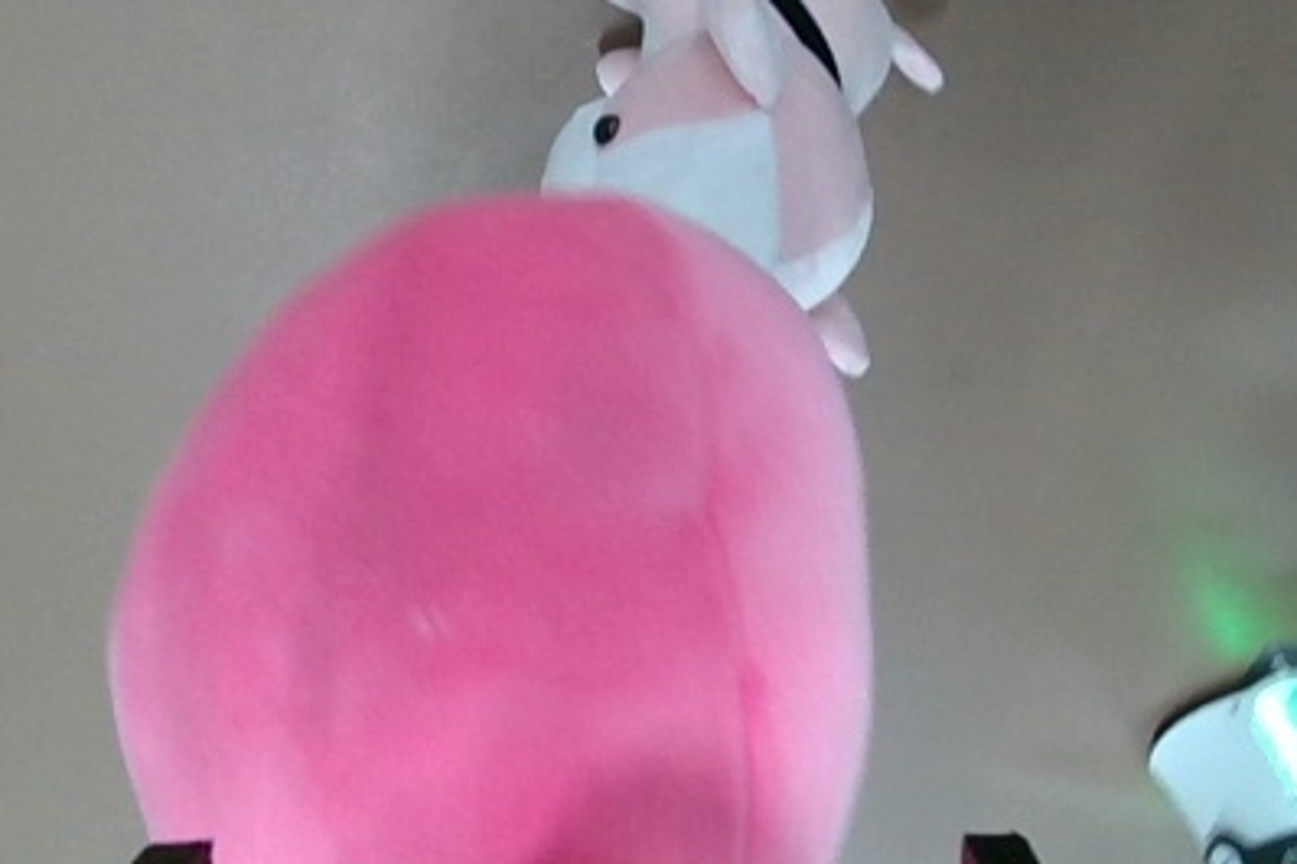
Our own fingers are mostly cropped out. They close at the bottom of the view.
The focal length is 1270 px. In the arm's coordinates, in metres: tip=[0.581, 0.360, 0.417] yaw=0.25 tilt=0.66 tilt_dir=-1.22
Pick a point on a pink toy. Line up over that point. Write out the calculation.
Pink toy: pixel (493, 604)
Where the gripper would land: (589, 855)
Error right in the image ≈ -0.012 m
Error up in the image ≈ 0.005 m
Image right, in the arm's axes = (cos(yaw), sin(yaw)) = (cos(0.25), sin(0.25)) = (0.969, 0.247)
Image up, in the arm's axes = (-sin(yaw), cos(yaw)) = (-0.247, 0.969)
Move = error right × image right + error up × image up = -0.012 × (0.969, 0.247) + 0.005 × (-0.247, 0.969) = (-0.013, 0.002) m
New position = tip + move = (0.581, 0.360) + (-0.013, 0.002) = (0.568, 0.362) m
Length of the move = √((-0.013)² + 0.002²) = 0.013 m
Lined up before moving (within 0.02 m)? 0.013 < 0.02, so yes
